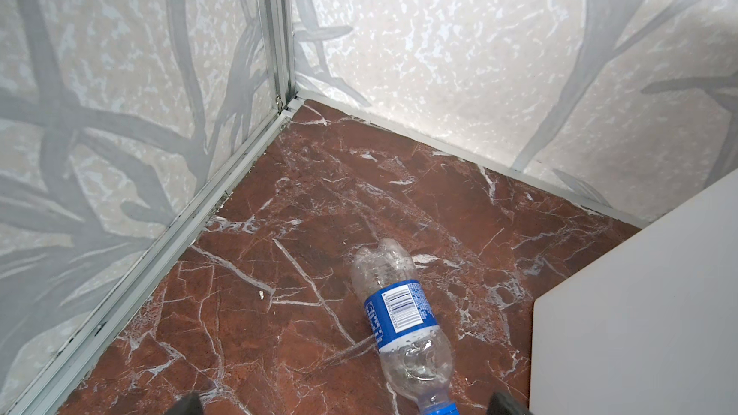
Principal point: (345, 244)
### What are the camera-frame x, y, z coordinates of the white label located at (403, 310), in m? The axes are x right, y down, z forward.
[0.049, 0.051, 0.243]

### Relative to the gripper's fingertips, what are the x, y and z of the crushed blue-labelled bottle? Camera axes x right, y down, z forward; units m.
[0.055, 0.021, 0.141]

